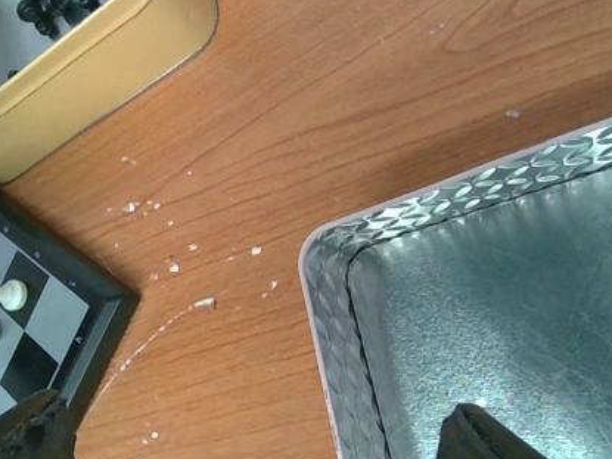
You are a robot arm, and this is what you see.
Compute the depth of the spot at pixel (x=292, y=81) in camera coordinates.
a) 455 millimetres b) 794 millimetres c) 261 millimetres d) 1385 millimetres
c
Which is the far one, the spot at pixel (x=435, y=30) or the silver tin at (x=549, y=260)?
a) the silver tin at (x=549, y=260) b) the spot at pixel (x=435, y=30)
b
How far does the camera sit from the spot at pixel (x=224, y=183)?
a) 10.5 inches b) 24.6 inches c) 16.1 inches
a
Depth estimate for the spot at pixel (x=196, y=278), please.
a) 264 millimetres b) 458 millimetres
a
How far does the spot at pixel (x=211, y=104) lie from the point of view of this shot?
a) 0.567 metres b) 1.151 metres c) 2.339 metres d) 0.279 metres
d
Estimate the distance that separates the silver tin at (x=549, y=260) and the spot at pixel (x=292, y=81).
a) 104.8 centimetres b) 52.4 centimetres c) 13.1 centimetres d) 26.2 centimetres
c
